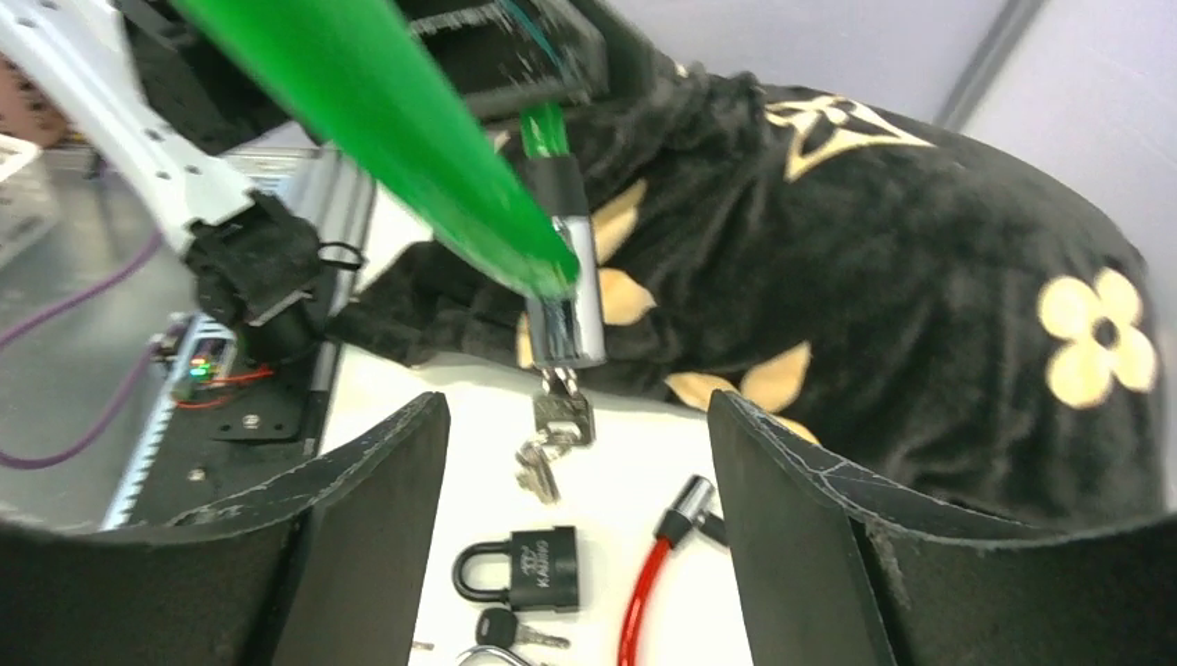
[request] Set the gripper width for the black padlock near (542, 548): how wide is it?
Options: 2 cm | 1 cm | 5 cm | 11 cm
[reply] 5 cm
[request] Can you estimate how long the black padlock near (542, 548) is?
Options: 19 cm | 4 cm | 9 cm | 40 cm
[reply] 9 cm
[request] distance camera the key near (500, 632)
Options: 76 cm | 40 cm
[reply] 40 cm
